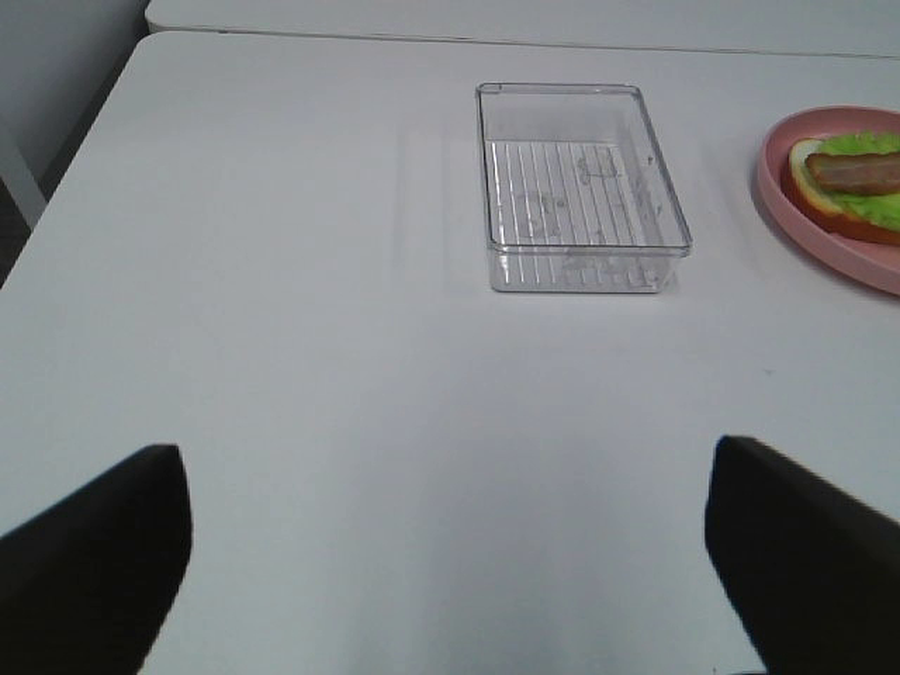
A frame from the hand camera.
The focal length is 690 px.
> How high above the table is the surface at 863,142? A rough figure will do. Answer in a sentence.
Measured up from the table, the surface at 863,142 is at 29 millimeters.
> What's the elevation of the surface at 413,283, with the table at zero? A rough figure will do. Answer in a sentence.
Relative to the table, the height of the surface at 413,283 is 0 millimeters.
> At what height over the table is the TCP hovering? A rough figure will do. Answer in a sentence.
The tool tip's height over the table is 245 millimeters.
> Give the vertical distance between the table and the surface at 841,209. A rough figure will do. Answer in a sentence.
The surface at 841,209 is 25 millimeters above the table.
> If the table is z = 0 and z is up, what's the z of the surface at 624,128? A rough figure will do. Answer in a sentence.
Measured up from the table, the surface at 624,128 is at 20 millimeters.
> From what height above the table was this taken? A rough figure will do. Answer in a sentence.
The camera is 357 millimeters above the table.
